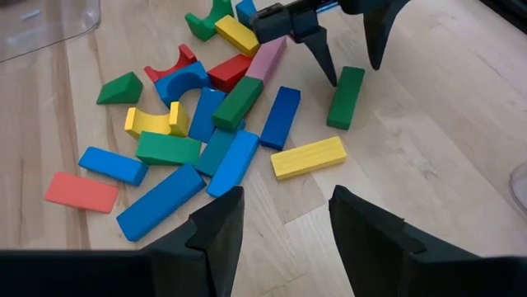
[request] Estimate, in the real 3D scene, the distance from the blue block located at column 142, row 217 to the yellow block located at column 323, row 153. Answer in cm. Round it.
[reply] 19 cm
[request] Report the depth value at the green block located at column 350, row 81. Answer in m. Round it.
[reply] 0.29 m
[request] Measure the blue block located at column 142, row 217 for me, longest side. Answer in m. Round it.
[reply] 0.09 m
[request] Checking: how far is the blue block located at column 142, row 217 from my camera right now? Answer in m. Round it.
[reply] 0.26 m
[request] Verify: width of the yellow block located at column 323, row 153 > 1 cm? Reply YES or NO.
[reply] YES
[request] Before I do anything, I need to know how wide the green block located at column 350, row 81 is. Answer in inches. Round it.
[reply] 1 in
